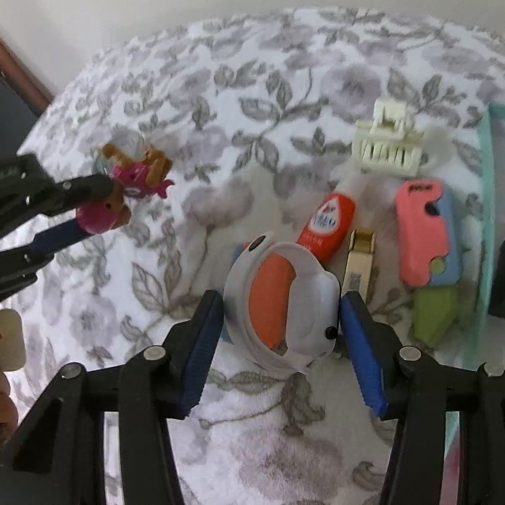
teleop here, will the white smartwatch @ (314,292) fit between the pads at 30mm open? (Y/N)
N

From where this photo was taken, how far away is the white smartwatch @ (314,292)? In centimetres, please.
About 12.5cm from the camera.

